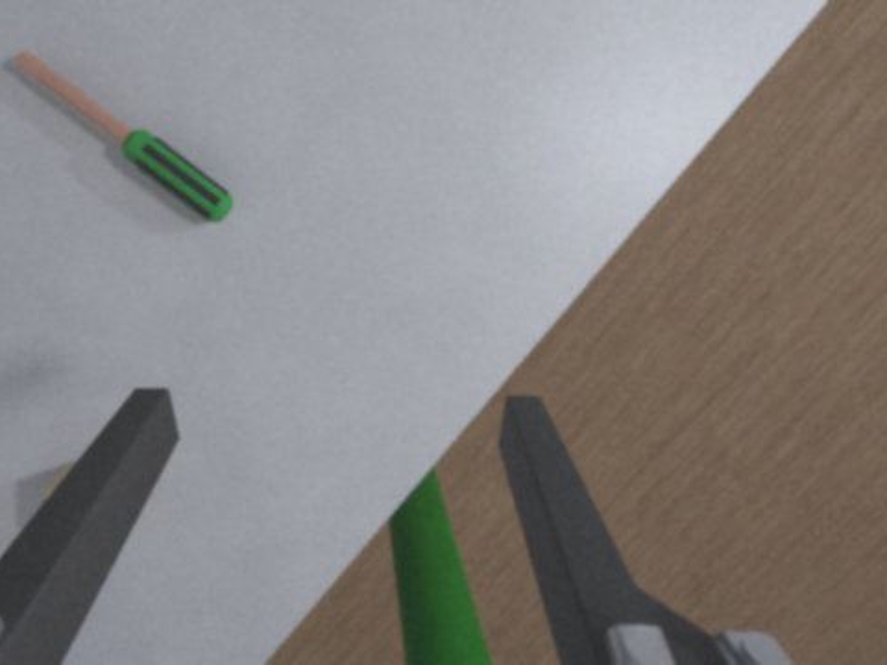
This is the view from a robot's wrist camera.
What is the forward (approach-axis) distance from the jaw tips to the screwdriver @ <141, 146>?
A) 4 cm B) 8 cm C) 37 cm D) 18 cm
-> D)
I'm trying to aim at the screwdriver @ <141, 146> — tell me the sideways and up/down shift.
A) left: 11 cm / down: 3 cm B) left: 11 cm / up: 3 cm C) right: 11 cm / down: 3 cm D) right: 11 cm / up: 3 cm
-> B)
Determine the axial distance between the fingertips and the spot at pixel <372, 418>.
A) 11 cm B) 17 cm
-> B)
